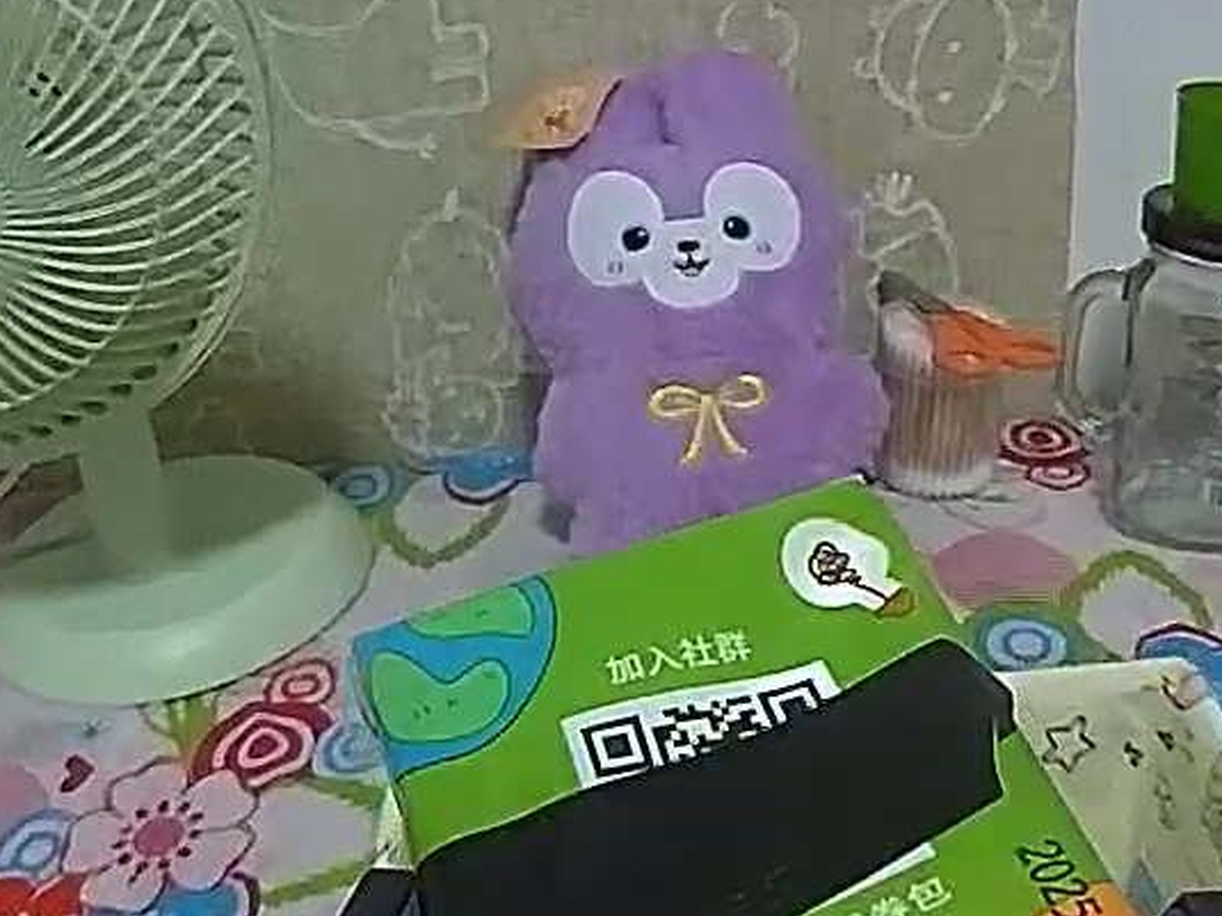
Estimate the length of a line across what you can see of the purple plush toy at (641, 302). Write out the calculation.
True span ≈ 13.1 cm
Endpoints: (522, 328), (846, 260)
Span in the image = √((846 − 522)² + (328 − 260)²) = 331 px
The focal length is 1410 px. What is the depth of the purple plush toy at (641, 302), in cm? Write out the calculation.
Depth = focal length × true span / span in the image = 1410 × 13.1 / 331 = 55.8 cm
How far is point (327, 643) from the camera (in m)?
0.524
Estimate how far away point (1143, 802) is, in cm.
34.6
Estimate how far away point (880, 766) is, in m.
0.110
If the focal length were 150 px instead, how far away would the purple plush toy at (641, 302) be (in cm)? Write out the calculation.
Depth = focal length × true span / span in the image = 150 × 13.1 / 331 = 5.9 cm
